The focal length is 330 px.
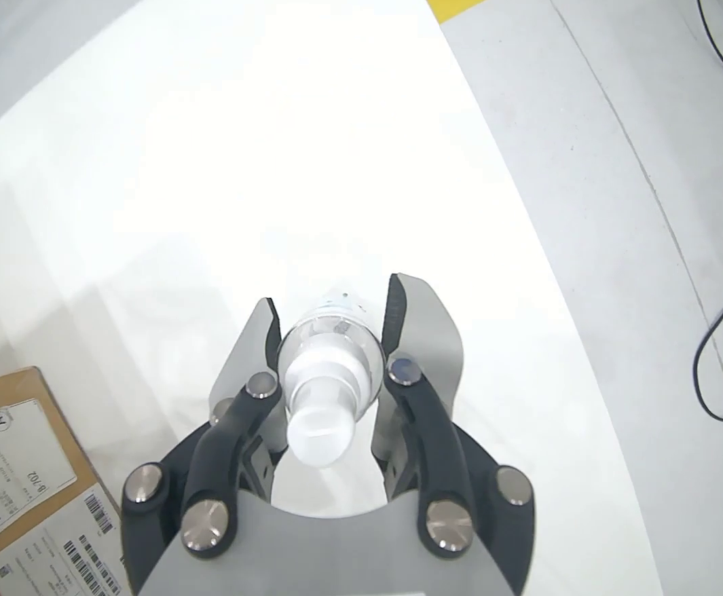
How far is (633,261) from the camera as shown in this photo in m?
0.755

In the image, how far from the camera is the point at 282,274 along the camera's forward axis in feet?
0.731

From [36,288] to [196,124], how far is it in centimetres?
18.4

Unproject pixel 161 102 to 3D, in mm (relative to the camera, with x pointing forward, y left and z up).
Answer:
(213, 141, 136)

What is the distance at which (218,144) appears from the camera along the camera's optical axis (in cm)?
21.5

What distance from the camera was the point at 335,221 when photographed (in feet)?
0.709

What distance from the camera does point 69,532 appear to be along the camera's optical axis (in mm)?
214

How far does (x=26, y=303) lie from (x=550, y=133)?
95.1 cm

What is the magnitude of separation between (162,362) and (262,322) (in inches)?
6.78

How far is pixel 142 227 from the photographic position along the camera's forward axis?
8.89 inches

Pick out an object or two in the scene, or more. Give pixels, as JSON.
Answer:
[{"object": "clear bottle", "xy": [328, 364]}]

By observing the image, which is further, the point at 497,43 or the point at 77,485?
the point at 497,43

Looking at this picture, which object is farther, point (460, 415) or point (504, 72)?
point (504, 72)

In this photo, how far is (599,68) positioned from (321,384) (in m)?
1.020

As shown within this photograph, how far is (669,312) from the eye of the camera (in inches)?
29.83

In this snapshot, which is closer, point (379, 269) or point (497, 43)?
point (379, 269)

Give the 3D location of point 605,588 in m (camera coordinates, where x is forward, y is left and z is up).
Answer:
(0.228, -0.173, -0.206)

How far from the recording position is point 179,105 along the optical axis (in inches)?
8.37
